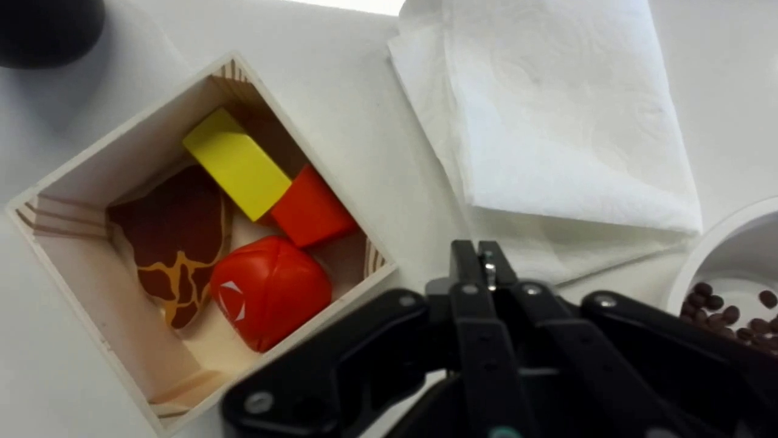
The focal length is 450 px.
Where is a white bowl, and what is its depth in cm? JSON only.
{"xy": [733, 265], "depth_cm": 23.5}
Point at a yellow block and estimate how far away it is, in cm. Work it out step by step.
Location: (231, 156)
Edge pixels: (200, 123), (274, 204)
Size in pixels = √((274 - 200)² + (204 - 123)²) = 110 px
Actual size ≈ 6.0 cm
Depth = focal length · actual size / size in pixels = 450 · 6.0 / 110 = 24.5 cm
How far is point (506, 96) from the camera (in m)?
0.262
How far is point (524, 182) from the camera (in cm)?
23.0
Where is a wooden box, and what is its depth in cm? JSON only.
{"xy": [177, 368], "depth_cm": 23.1}
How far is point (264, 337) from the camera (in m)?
0.216
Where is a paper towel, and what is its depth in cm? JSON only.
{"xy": [557, 250], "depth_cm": 25.9}
